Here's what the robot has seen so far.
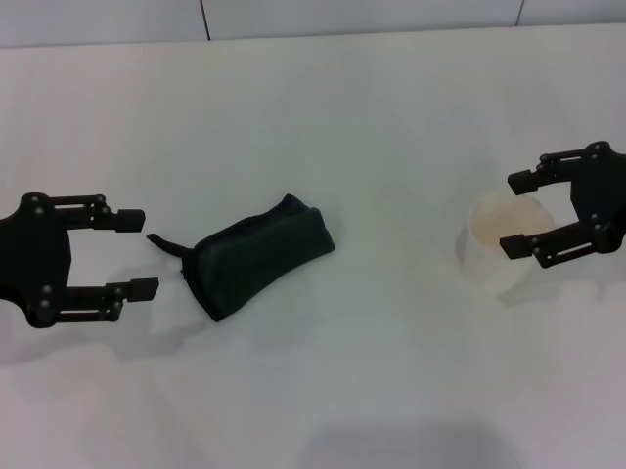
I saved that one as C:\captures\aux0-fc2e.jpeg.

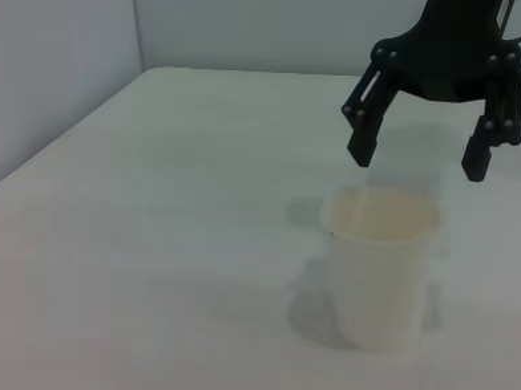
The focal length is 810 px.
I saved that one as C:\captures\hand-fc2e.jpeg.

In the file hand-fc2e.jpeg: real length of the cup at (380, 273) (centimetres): 9.8
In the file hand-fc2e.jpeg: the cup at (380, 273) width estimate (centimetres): 6.3
